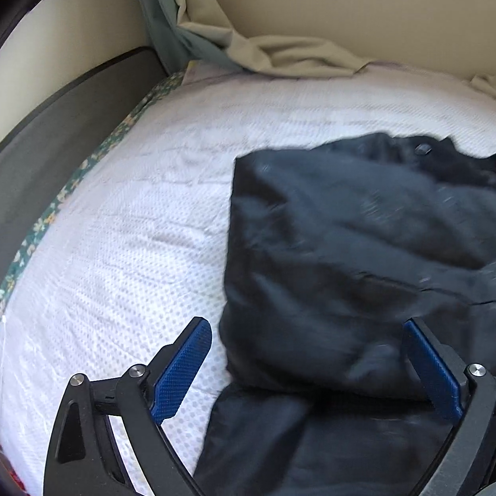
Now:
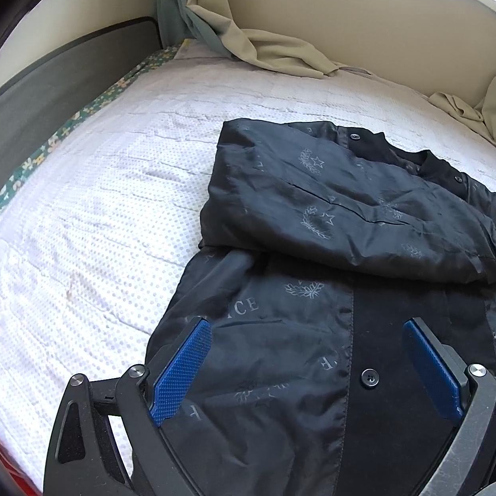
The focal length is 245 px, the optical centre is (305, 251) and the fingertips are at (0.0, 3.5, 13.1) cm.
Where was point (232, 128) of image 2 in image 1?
[247, 168]
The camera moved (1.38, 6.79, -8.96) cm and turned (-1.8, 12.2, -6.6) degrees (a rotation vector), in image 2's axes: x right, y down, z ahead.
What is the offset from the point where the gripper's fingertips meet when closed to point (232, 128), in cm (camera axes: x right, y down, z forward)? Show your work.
In image 1: (247, 168)
Lens distortion: too large to triangulate
Estimated depth ≈ 24.4 cm
Right of the camera ≈ -8.3 cm
Down from the camera ≈ -14.0 cm
Offset = (right, down, depth) - fingertips = (-8.3, -14.0, 24.4) - (0.0, 3.5, 13.1) = (-8.3, -17.5, 11.3) cm
Between the fingers? no
